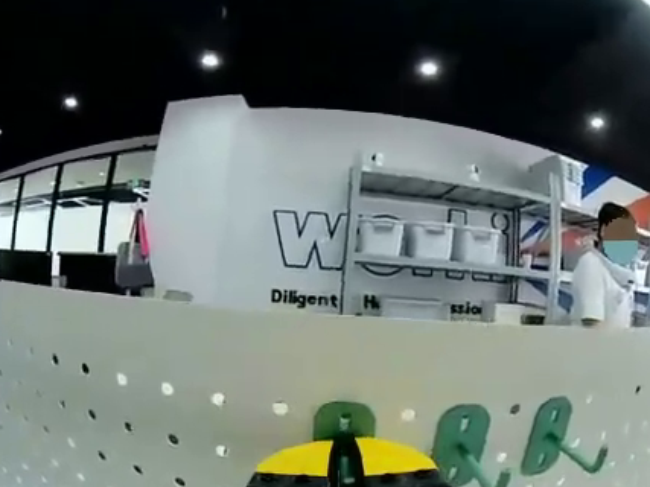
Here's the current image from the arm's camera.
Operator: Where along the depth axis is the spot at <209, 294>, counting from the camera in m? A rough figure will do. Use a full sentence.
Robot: The estimated depth of the spot at <209, 294> from the camera is 2.4 m.
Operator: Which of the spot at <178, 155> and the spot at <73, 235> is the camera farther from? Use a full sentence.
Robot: Comparing the spot at <178, 155> with the spot at <73, 235>, the object at greater depth is the spot at <73, 235>.
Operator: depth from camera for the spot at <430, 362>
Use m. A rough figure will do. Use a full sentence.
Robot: Measured from the camera, the spot at <430, 362> is 0.1 m away.
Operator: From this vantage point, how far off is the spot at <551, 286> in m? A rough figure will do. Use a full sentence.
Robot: The distance from the camera to the spot at <551, 286> comes out to 1.8 m.
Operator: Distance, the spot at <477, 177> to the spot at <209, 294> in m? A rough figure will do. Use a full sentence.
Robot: The spot at <477, 177> and the spot at <209, 294> are 2.2 m apart.
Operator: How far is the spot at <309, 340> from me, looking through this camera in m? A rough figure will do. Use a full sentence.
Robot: From the lens, the spot at <309, 340> is about 0.1 m away.
